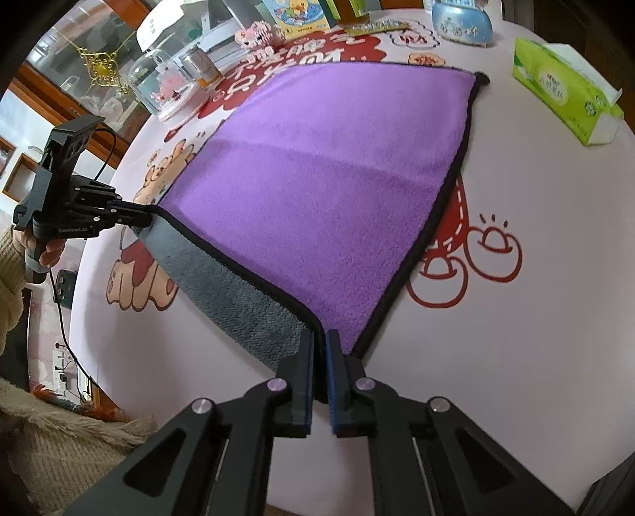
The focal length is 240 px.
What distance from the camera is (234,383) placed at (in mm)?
156

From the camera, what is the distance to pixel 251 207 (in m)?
0.193

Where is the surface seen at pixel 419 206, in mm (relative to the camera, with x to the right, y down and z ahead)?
(66, -44, 146)

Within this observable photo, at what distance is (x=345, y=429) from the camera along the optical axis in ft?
0.204

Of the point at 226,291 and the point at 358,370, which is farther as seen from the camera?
the point at 226,291

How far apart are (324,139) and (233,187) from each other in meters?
0.095

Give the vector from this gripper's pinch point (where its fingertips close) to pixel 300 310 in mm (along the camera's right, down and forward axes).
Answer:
(-12, -15, 10)

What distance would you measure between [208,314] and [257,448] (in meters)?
0.136

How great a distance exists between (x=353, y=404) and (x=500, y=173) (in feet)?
0.604

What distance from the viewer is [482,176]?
13.9 centimetres

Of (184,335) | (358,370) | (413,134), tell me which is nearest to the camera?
(358,370)

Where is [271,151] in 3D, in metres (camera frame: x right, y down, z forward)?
(-0.045, -0.116, 0.209)

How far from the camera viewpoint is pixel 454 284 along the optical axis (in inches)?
5.06

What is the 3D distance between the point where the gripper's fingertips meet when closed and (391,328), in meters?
0.042

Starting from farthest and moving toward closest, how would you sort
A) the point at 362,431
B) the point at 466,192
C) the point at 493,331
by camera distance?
the point at 466,192
the point at 493,331
the point at 362,431

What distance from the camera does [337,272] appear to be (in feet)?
0.497

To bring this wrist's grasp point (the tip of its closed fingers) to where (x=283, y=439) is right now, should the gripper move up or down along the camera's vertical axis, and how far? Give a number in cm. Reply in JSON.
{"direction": "down", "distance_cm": 7.5}

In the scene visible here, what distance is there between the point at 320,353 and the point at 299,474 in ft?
0.315

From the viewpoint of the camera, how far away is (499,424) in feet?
0.305

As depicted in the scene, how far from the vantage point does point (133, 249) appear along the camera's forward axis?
0.860 ft

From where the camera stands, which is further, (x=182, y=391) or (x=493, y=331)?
(x=182, y=391)

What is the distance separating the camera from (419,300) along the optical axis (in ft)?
0.438

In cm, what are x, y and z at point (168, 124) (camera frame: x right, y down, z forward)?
(-28.8, -28.3, 33.3)

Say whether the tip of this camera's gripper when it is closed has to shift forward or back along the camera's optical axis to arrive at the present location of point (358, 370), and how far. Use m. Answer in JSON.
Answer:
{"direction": "back", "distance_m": 0.041}

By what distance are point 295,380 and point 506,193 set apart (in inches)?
7.06

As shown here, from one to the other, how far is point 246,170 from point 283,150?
0.134ft

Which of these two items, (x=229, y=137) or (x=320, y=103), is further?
(x=229, y=137)
